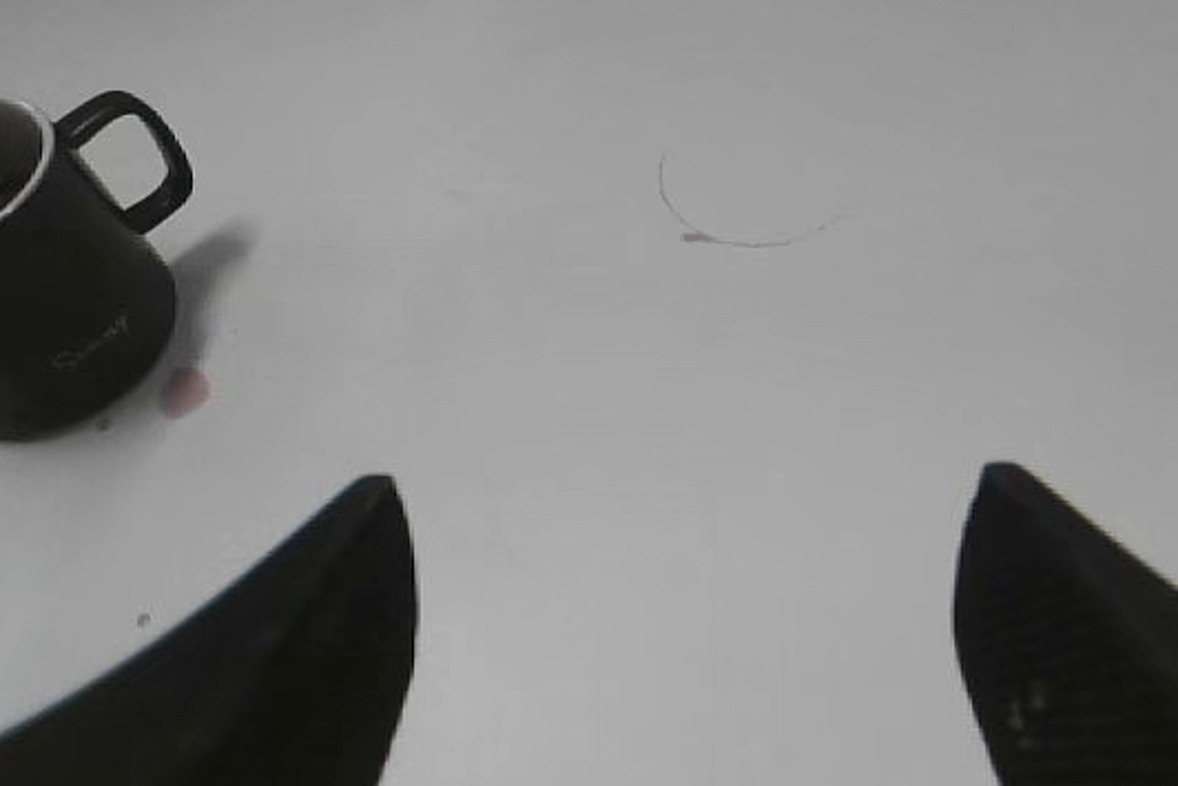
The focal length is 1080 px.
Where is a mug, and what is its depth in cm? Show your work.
Position in the image: (67, 293)
Opposite edges: (90, 98), (90, 419)
Size in pixels = 419 − 98 = 321 px
Actual size ≈ 11.2 cm
Distance = focal length × actual size / size in pixels = 1080 × 11.2 / 321 = 37.7 cm
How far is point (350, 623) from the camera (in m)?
0.099
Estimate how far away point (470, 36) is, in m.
0.516
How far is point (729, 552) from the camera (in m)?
0.348
